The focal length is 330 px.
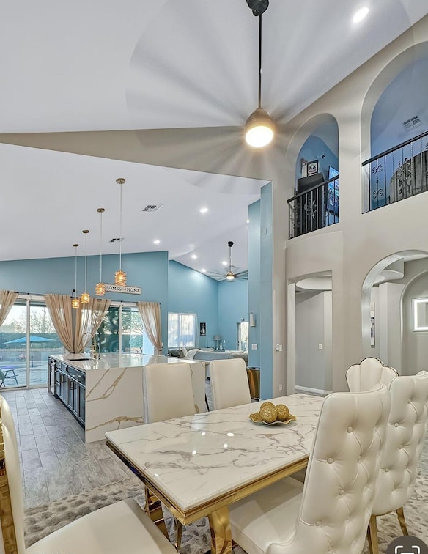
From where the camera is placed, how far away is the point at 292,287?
5.25 m

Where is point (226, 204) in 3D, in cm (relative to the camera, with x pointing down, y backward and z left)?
(-134, -617, -22)

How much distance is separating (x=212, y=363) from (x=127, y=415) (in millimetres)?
2044

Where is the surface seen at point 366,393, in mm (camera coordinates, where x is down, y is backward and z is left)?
(411, -1155, -536)

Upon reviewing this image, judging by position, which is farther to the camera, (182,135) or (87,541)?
(182,135)

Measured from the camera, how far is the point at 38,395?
669 cm

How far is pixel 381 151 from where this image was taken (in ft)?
20.5

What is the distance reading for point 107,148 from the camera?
157 inches

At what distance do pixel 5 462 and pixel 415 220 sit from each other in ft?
13.0

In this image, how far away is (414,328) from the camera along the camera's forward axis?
20.1 feet

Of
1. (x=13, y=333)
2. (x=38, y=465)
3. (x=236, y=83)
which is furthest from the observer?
(x=13, y=333)

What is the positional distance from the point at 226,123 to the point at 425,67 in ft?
8.51

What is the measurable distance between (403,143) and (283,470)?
3.94m

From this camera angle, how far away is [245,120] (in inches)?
181

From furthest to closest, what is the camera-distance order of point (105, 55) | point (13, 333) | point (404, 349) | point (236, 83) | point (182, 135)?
point (13, 333) > point (404, 349) > point (182, 135) > point (236, 83) > point (105, 55)

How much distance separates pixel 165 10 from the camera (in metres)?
2.46

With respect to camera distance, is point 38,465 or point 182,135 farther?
point 182,135

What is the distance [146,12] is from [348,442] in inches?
113

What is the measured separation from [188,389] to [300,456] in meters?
1.12

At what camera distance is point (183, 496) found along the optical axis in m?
1.17

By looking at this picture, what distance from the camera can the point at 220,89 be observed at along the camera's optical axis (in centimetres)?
377

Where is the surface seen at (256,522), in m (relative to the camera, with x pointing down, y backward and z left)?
(1.08, -1.43, -0.19)

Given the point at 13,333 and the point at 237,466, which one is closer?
the point at 237,466
